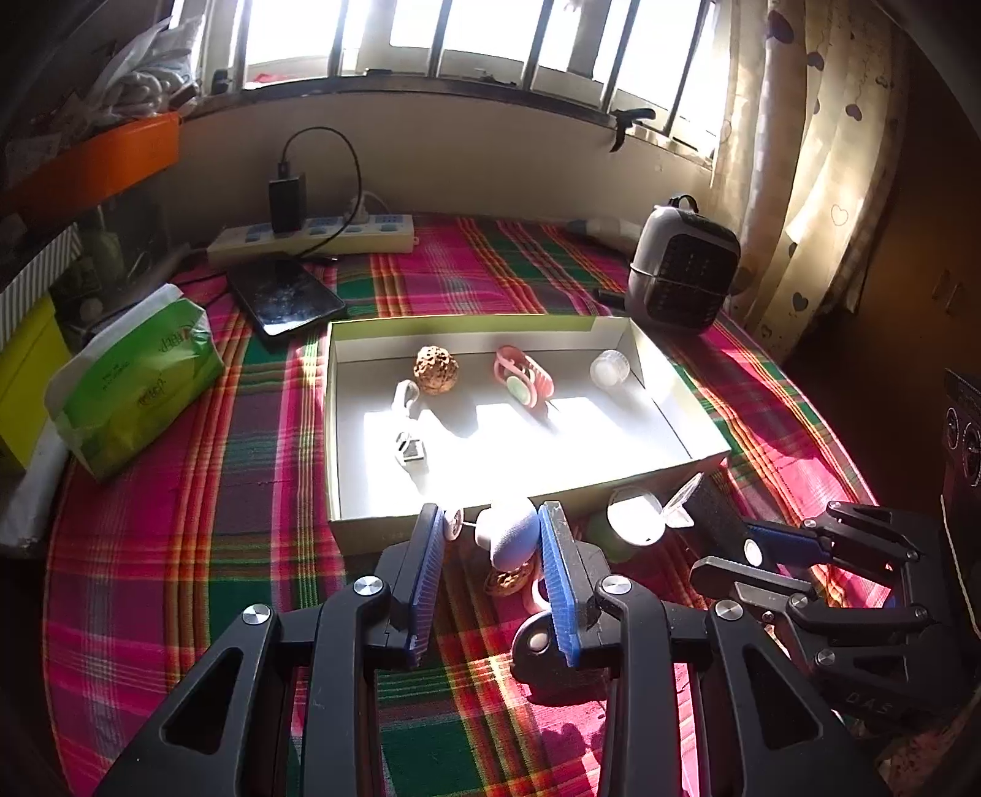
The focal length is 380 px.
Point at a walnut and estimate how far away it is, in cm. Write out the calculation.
Location: (435, 369)
Opposite edges: (428, 394), (442, 348)
Size in pixels = √((442 - 428)² + (394 - 348)²) = 48 px
True size ≈ 3.1 cm
Depth = focal length · true size / size in pixels = 380 · 3.1 / 48 = 24.5 cm
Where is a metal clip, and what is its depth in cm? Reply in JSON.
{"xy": [409, 450], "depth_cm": 21.1}
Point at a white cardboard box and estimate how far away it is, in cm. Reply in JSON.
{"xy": [674, 392], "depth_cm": 26.2}
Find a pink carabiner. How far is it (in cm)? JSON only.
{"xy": [523, 376], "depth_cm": 25.2}
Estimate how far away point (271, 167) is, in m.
0.370
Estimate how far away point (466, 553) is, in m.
0.181
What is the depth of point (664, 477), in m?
0.201
